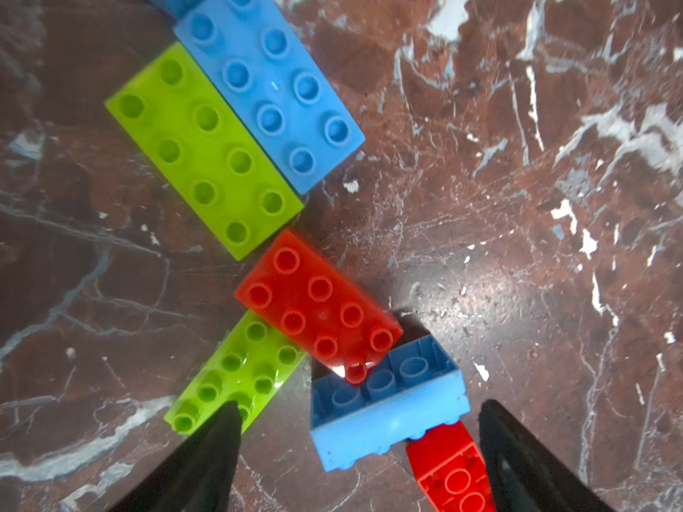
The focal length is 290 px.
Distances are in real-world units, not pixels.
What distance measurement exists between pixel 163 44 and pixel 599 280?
0.743ft

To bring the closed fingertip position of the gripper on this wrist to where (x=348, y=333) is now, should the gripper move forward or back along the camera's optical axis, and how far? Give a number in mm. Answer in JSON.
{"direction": "forward", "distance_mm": 22}

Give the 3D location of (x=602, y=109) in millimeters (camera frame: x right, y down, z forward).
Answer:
(127, -67, 130)

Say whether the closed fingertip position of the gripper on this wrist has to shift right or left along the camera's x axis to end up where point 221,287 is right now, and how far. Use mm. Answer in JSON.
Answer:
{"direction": "left", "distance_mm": 59}

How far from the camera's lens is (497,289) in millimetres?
141

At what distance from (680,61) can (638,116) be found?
0.03 m

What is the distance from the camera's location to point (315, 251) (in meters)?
0.12

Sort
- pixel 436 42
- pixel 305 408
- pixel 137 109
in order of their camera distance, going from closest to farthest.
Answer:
pixel 137 109 < pixel 436 42 < pixel 305 408

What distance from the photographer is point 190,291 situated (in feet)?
0.43

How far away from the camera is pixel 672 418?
0.17 meters

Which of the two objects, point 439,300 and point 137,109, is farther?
point 439,300

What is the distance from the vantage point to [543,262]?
0.462 ft

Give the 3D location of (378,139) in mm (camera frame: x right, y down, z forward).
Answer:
(17, -48, 125)

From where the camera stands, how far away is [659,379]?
16.0 cm

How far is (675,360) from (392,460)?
0.18 metres

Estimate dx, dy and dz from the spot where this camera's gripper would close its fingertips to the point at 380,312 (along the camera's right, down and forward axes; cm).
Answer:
(1.0, -2.8, 2.4)

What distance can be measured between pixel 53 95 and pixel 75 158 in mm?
21

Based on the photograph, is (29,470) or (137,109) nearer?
(137,109)

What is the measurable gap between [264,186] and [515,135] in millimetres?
115

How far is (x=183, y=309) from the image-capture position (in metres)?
0.13

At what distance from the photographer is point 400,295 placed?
138mm

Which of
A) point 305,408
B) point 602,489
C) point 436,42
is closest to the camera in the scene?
point 436,42

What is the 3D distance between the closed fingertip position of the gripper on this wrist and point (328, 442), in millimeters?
28

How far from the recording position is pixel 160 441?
0.14 m

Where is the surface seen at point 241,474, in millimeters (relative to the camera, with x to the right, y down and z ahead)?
(-49, 102, 148)

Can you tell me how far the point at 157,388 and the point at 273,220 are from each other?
3.71 inches
